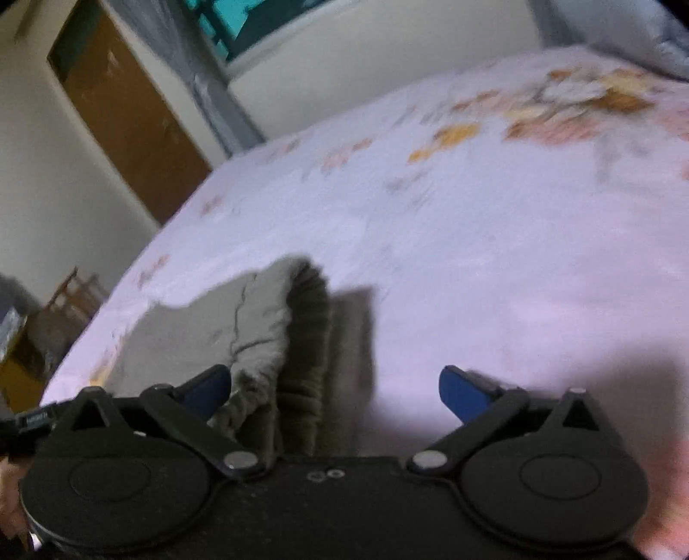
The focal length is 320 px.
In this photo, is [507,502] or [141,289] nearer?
[507,502]

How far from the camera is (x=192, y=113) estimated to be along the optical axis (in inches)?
60.14

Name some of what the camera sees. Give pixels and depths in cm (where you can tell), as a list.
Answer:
- pants (301, 344)
- chair (64, 302): 154.7 cm
- brown wooden door (129, 116): 156.4 cm

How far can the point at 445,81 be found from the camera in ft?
2.31

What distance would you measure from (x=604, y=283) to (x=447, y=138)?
0.33 m

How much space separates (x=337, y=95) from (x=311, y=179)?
1.12 metres

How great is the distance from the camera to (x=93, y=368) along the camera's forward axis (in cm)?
48.9

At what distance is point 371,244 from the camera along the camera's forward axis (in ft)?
0.99

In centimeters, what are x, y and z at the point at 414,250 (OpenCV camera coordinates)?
(6.3, -3.6, 26.4)

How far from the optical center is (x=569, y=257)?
0.18 meters

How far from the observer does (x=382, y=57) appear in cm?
117.0

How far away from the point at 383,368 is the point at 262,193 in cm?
54.2

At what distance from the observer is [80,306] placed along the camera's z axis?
161.6 cm

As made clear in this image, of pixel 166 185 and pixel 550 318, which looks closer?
pixel 550 318

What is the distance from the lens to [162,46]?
1.10 meters

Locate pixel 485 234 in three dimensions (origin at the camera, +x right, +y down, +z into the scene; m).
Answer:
(0.116, -0.048, 0.235)

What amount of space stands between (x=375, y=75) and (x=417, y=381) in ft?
4.96

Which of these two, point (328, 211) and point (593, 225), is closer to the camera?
point (593, 225)
